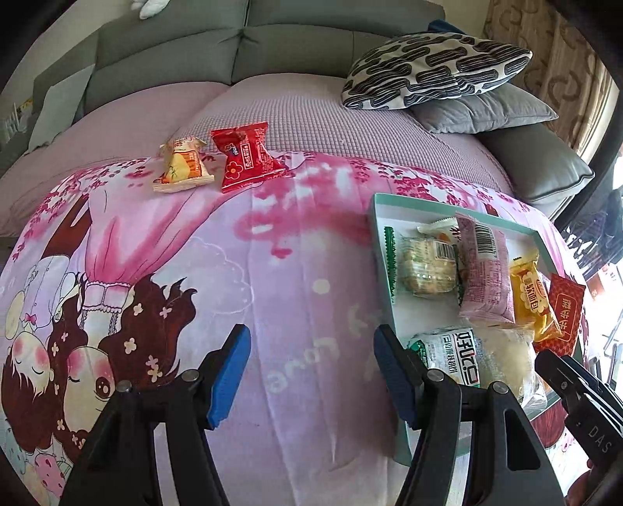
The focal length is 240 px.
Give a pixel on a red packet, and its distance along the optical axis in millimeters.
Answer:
[245, 160], 230 millimeters

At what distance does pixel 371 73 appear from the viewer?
1.135ft

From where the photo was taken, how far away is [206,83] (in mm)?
582

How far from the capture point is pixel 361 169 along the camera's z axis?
0.282m

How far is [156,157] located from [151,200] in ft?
0.412

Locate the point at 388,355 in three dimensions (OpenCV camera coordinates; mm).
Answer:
(33, 37, 93)

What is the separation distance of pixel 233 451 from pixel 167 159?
0.973 feet

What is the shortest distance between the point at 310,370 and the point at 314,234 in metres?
0.120

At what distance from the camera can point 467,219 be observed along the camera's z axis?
0.189 m

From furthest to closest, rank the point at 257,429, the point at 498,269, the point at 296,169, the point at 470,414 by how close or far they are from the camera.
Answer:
the point at 296,169 > the point at 498,269 > the point at 257,429 > the point at 470,414

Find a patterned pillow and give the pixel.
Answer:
(432, 66)

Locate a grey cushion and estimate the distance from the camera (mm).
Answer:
[487, 109], 322 mm

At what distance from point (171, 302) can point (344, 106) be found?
43.3 cm

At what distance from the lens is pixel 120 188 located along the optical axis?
0.748 feet

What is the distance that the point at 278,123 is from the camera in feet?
1.114

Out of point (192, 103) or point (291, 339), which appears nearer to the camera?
point (291, 339)

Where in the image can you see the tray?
(380, 218)

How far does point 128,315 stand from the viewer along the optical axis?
155mm

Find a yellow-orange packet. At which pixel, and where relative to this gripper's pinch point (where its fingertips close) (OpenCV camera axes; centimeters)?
(183, 164), offset (-13.8, -14.8, 8.6)

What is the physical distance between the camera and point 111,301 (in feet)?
0.514

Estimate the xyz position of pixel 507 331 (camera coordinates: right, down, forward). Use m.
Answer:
(0.155, 0.050, 0.136)

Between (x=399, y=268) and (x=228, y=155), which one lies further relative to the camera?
(x=228, y=155)
